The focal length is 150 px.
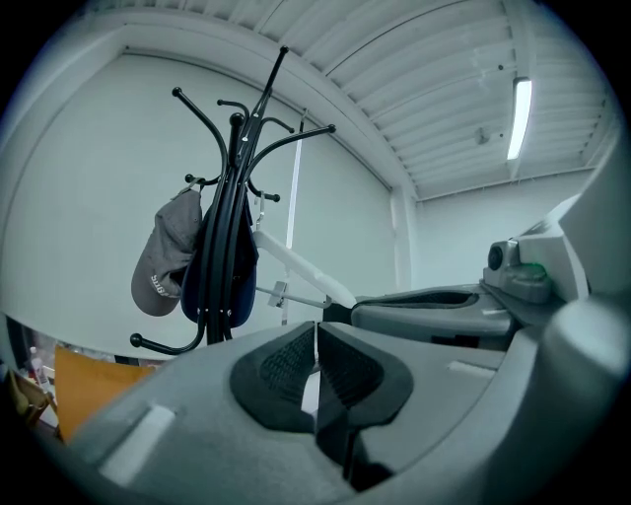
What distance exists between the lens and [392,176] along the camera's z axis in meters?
1.986

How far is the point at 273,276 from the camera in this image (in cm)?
77.4

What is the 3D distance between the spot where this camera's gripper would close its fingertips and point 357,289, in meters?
1.265

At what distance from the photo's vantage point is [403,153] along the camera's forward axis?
1.789 m

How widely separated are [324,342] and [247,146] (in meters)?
0.360

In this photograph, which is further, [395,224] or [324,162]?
[395,224]

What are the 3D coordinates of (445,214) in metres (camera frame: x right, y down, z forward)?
(2.595, -0.751, 2.409)

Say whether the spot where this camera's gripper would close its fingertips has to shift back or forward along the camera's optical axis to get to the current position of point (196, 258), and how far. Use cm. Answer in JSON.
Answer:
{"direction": "forward", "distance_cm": 11.6}

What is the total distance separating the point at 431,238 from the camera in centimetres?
254.2

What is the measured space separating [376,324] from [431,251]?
3.297 m

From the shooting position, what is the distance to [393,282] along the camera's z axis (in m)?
1.925

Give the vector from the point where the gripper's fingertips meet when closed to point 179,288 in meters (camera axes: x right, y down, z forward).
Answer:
(-0.244, 0.011, 0.090)

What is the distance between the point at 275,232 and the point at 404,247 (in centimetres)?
192.0

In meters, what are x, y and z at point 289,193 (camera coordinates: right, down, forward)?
(-0.173, -0.369, 0.904)

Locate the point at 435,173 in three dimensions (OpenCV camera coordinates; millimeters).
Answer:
(2104, -1396, 2042)

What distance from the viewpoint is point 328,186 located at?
1.175 metres

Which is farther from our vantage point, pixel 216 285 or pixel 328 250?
pixel 328 250

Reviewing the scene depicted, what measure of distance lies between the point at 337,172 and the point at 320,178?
28.0 centimetres

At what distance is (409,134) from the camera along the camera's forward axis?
1.454 metres

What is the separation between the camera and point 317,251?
1.017 m

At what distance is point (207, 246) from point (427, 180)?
3.368 m

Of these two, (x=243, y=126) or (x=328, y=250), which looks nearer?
(x=243, y=126)

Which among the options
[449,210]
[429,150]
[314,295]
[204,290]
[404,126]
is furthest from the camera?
[449,210]

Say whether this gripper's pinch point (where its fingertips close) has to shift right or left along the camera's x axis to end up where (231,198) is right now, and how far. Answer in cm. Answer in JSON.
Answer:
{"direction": "left", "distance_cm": 16.4}

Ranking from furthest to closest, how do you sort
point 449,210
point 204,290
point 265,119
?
point 449,210, point 265,119, point 204,290

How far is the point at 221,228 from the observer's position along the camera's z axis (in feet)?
0.761

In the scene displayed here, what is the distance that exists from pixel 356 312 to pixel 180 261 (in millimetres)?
287
